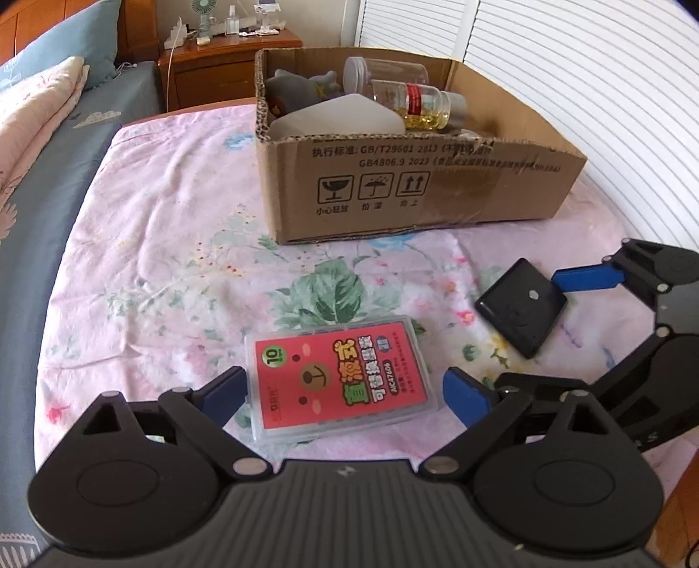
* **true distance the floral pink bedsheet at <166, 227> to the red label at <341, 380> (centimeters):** 16.3
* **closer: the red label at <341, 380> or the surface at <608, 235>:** red label at <341, 380>
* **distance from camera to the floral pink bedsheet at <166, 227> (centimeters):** 20.3
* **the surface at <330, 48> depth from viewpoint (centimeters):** 29.0
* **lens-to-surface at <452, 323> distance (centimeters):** 18.2
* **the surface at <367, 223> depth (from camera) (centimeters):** 20.3
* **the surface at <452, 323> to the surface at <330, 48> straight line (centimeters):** 32.1
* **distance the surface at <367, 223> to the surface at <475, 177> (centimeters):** 7.8
